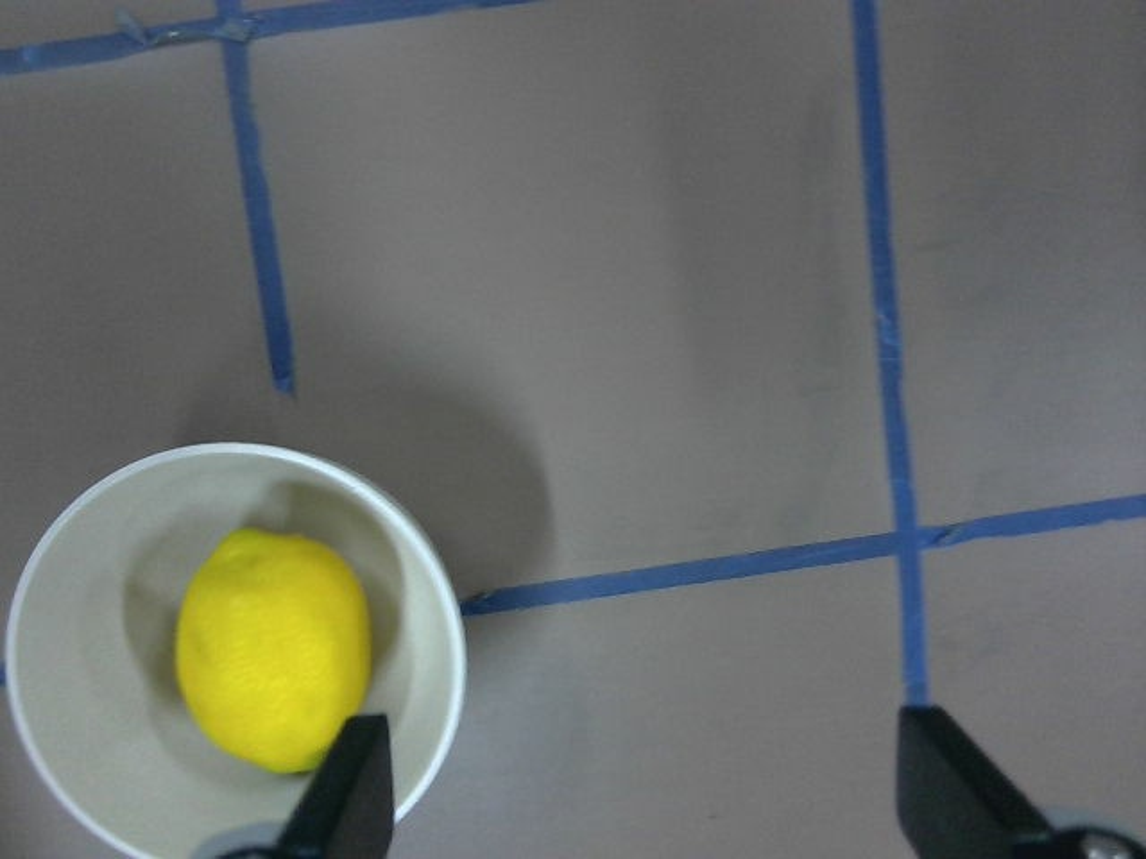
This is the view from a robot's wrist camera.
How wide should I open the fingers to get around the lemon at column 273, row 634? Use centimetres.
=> 7
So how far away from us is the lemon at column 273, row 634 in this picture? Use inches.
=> 11
